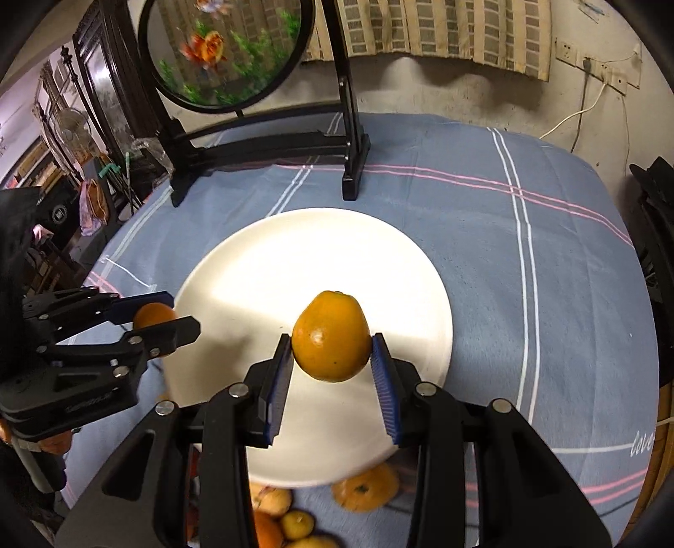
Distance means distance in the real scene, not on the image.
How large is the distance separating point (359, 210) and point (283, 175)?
154mm

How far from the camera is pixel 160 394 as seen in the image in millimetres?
207

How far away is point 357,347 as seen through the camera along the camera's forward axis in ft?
0.355

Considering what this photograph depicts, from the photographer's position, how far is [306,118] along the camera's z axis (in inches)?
19.32

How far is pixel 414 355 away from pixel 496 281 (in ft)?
0.362

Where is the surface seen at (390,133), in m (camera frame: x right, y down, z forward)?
(0.098, -0.245, 0.393)

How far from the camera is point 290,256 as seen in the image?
268 mm

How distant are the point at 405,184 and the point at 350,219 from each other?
11.1 centimetres

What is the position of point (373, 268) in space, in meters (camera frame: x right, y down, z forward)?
(0.037, -0.006, 0.236)

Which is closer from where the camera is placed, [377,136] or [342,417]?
[342,417]

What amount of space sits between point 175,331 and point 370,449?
0.143 metres

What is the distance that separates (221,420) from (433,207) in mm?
287

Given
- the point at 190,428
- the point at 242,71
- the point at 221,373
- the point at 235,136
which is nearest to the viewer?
the point at 190,428

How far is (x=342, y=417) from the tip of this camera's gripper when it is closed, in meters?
0.083

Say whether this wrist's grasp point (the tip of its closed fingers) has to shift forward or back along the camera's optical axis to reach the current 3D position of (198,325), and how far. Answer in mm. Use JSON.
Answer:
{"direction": "forward", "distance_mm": 19}

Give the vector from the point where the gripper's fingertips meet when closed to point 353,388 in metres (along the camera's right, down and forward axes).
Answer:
(0.014, 0.050, 0.056)

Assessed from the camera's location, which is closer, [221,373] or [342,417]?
[342,417]

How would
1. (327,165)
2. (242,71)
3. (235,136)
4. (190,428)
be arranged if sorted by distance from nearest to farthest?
(190,428), (242,71), (327,165), (235,136)

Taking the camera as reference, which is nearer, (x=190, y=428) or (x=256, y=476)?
(x=190, y=428)

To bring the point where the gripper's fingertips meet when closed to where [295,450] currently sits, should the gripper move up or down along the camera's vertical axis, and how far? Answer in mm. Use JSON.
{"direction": "down", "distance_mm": 94}

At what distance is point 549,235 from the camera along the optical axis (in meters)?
0.215

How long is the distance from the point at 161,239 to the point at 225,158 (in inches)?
7.13

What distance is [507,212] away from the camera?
0.244 meters

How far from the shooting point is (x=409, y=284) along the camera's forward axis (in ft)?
0.695

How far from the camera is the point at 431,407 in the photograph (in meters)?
0.066

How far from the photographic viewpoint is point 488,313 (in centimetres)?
19.6

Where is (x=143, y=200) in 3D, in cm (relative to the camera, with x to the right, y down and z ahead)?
(-137.6, -54.4, 144.2)
